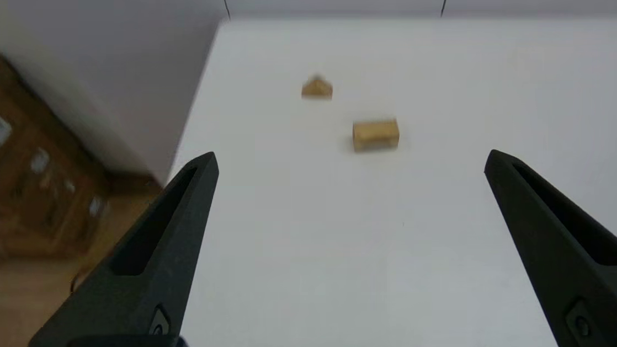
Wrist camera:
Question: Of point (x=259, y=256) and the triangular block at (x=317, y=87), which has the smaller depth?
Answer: point (x=259, y=256)

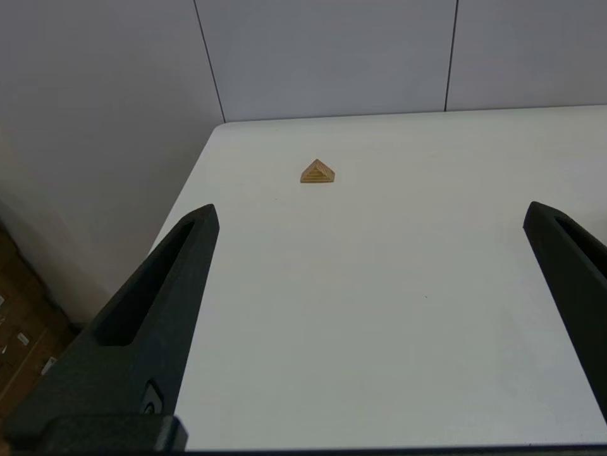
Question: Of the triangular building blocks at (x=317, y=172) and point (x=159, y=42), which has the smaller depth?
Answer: triangular building blocks at (x=317, y=172)

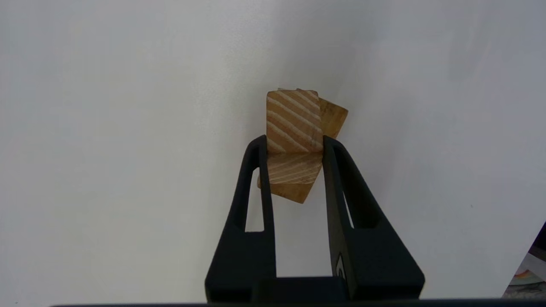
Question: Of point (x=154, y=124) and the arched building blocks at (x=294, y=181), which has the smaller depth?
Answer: arched building blocks at (x=294, y=181)

